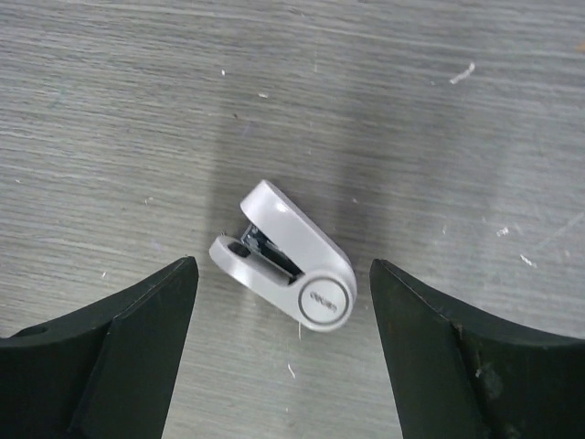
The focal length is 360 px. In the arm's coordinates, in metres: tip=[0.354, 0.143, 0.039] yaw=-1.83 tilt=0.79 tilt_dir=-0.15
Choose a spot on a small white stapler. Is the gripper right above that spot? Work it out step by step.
Small white stapler: at (285, 260)
Where the gripper would land: (283, 263)
Offset right in the picture ≈ 0.001 m
Offset up in the picture ≈ 0.002 m
Picture right, in the arm's axes = (cos(yaw), sin(yaw)) = (cos(-1.83), sin(-1.83)) = (-0.256, -0.967)
Picture up, in the arm's axes = (-sin(yaw), cos(yaw)) = (0.967, -0.256)
Move = offset right * picture right + offset up * picture up = 0.001 * (-0.256, -0.967) + 0.002 * (0.967, -0.256) = (0.002, -0.001) m
Target = tip + move = (0.354, 0.143) + (0.002, -0.001) = (0.356, 0.142) m
Length of the move = sqrt(0.002^2 + (-0.001)^2) = 0.002 m
Lined up (within 0.02 m)? 0.002 < 0.02, so yes
